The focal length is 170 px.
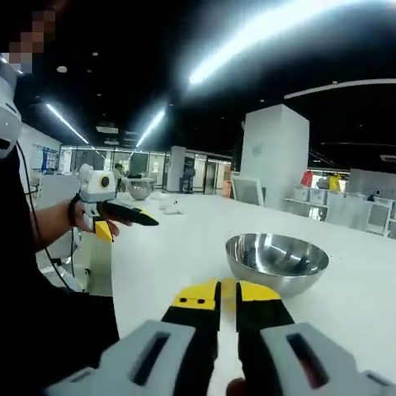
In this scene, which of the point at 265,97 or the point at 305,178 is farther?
the point at 265,97

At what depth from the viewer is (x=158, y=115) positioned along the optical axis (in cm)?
458.8

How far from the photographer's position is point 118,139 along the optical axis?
20.826 ft

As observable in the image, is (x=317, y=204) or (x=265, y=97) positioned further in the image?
(x=265, y=97)

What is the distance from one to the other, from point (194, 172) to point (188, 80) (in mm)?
3972

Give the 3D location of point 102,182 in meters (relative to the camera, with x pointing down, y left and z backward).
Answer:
(-0.034, 0.208, -0.334)

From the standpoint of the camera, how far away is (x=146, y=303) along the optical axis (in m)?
0.247

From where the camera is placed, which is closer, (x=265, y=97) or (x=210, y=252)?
(x=210, y=252)

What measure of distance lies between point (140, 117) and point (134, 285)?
541.8 centimetres

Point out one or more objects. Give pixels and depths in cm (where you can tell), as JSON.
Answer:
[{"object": "table", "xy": [386, 305]}, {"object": "bowl", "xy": [277, 262], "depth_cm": 32.4}]

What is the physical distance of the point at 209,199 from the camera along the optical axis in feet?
5.635

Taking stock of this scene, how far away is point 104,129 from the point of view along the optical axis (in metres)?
5.693

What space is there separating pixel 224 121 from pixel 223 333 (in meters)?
4.967

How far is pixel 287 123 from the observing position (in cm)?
281.2

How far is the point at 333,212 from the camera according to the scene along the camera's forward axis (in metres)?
1.899

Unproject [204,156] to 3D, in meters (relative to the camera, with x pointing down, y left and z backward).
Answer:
(-1.558, -0.207, -6.401)

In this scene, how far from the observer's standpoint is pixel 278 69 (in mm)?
1959

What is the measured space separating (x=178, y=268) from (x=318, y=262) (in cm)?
30.2
